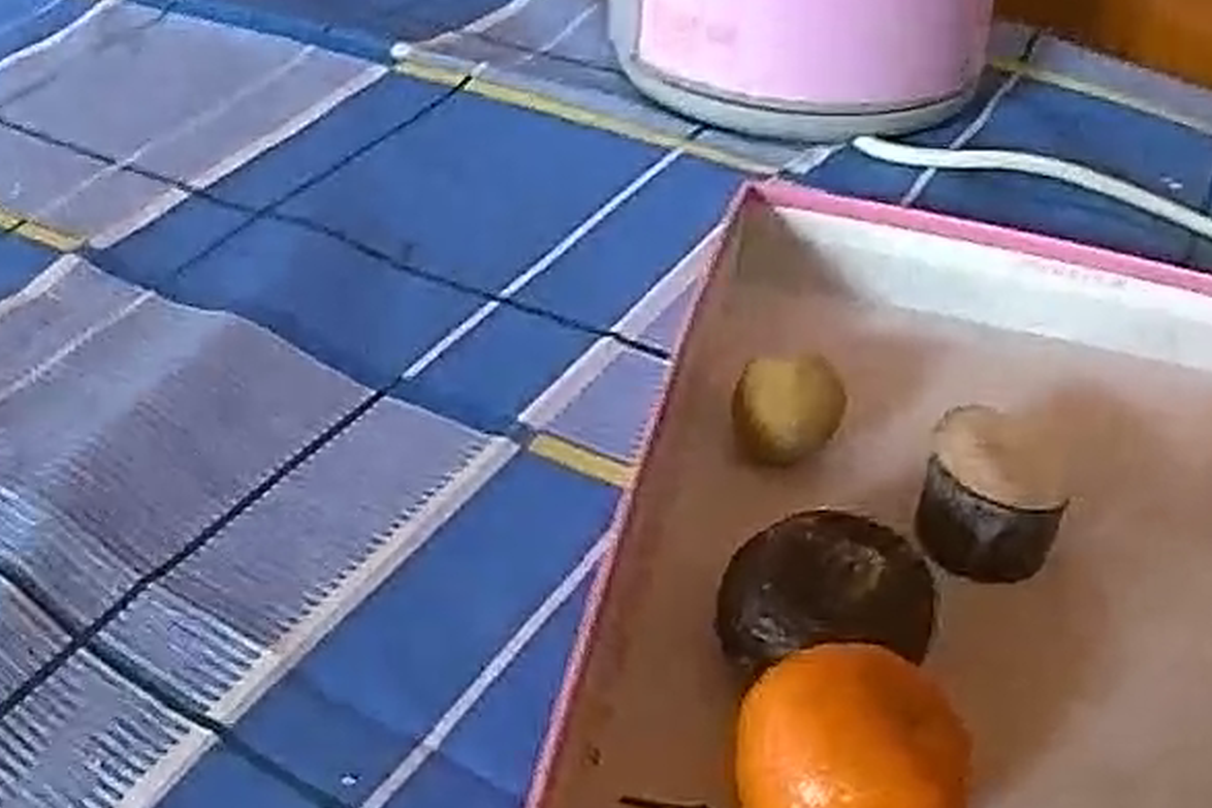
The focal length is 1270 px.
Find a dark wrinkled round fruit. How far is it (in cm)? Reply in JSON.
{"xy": [824, 585], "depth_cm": 23.8}
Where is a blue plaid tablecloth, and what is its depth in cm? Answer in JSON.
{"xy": [75, 352], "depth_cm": 30.7}
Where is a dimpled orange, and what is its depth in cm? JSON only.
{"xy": [853, 761], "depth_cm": 19.5}
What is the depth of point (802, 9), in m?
0.41
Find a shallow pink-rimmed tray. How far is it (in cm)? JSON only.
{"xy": [566, 749], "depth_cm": 20.6}
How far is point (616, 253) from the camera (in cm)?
36.8
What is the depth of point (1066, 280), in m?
0.35
